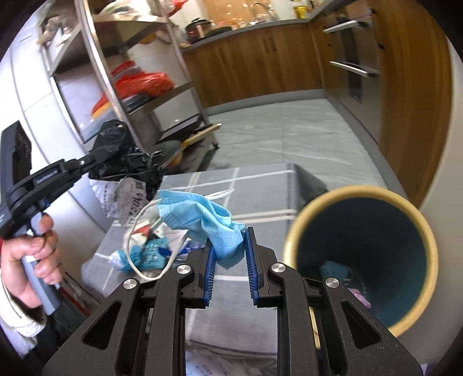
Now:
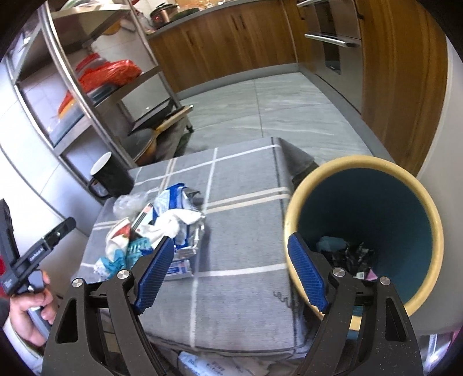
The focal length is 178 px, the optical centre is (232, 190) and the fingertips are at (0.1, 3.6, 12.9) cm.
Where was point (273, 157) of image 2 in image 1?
[287, 182]
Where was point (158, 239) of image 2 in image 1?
[176, 240]
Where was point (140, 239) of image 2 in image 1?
[157, 239]
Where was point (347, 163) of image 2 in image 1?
[353, 192]
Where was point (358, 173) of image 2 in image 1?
[363, 202]
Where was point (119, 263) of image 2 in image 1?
[134, 257]
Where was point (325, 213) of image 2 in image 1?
[329, 237]
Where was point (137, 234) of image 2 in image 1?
[154, 235]
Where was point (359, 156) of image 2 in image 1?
[368, 186]
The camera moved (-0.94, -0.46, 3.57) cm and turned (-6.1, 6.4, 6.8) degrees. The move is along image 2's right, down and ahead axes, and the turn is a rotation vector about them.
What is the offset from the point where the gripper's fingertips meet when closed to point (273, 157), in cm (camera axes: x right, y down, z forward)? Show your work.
In image 1: (287, 182)
Lens distortion: small
With the camera's turn undone = (287, 182) rotated by (6.1, -6.4, -6.8) degrees = (264, 158)
Shift in x = 264 − 273 = -9 px, too small to triangulate
Depth ≈ 33.7 cm
Right of the camera ≈ 7.9 cm
Down from the camera ≈ -6.4 cm
Offset = (right, down, depth) − fingertips = (7.9, -6.4, 33.7) − (0.1, 3.6, 12.9) = (7.8, -10.0, 20.8) cm
Between the fingers? no
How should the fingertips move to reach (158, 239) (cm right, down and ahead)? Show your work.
In image 1: (176, 240)
Lens distortion: too large to triangulate
Depth ≈ 21.8 cm
Right of the camera ≈ -10.0 cm
Down from the camera ≈ 6.5 cm
Offset = (right, down, depth) − fingertips = (-10.0, 6.5, 21.8) − (0.1, 3.6, 12.9) = (-10.1, 2.9, 8.9) cm
Between the fingers? no
